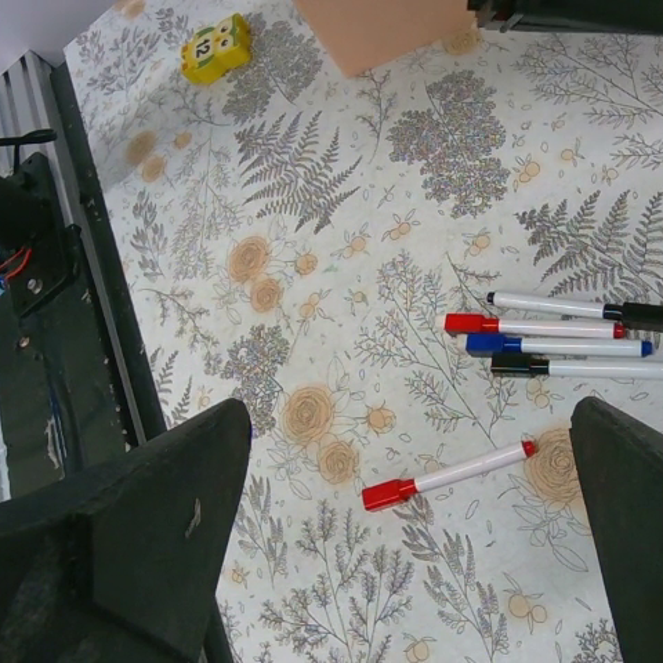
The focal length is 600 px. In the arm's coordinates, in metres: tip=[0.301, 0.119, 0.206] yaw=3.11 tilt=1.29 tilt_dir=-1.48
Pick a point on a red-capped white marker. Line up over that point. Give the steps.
Red-capped white marker: pixel (392, 491)
Going straight down, the gripper lands at: (558, 505)
Error right in the image ~ -0.093 m
Error up in the image ~ 0.012 m
Image right, in the arm's axes = (cos(yaw), sin(yaw)) = (cos(3.11), sin(3.11)) = (-1.000, 0.032)
Image up, in the arm's axes = (-sin(yaw), cos(yaw)) = (-0.032, -1.000)
Move = error right * image right + error up * image up = -0.093 * (-1.000, 0.032) + 0.012 * (-0.032, -1.000) = (0.093, -0.015) m
Goal = tip + move = (0.301, 0.119) + (0.093, -0.015) = (0.394, 0.104) m
Distance to move = sqrt(0.093**2 + (-0.015)**2) = 0.094 m
Already lined up (within 0.02 m)? 0.094 >= 0.02, so no
